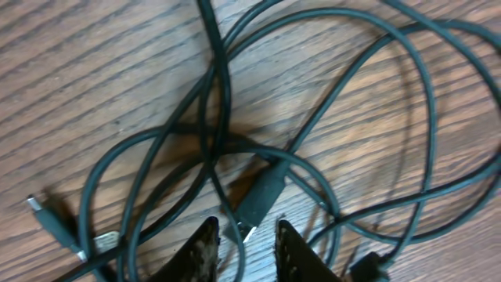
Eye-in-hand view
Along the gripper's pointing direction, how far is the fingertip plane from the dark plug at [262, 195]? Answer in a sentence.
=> Counting only the direction the gripper points, the dark plug at [262, 195] is ahead of the jaw tips by 1.1 inches.
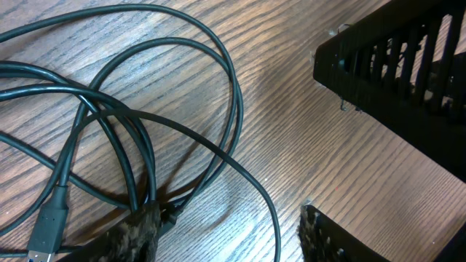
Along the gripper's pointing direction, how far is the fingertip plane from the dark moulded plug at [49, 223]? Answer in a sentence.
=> Counting only the direction the gripper points, the dark moulded plug at [49, 223] is ahead of the jaw tips by 1.0 inches.
